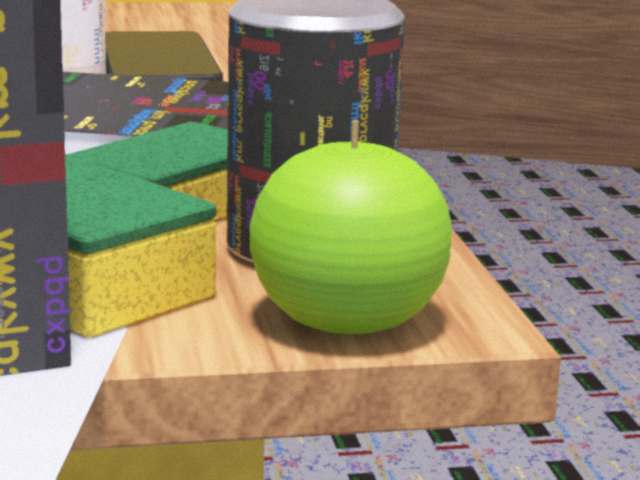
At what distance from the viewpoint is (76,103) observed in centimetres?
79.0

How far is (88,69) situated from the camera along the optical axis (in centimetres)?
91.5

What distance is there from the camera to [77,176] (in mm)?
596

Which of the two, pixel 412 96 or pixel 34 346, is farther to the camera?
pixel 412 96

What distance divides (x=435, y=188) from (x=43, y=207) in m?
0.14

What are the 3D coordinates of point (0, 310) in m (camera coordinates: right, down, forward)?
(-0.110, 0.024, 0.493)

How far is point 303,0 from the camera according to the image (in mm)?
607

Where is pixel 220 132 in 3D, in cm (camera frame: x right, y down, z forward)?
(-4.9, -5.3, 70.5)

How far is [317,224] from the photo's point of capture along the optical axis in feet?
1.67

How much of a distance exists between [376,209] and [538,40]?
3.33 m

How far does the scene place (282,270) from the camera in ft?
1.70

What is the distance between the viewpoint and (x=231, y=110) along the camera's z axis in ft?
1.98

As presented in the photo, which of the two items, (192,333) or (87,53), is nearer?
(192,333)

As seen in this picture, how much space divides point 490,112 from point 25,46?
3426 millimetres

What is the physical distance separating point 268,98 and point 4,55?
5.56 inches

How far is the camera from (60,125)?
481 mm

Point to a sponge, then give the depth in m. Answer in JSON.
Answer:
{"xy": [133, 248], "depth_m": 0.538}

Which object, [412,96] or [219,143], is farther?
[412,96]
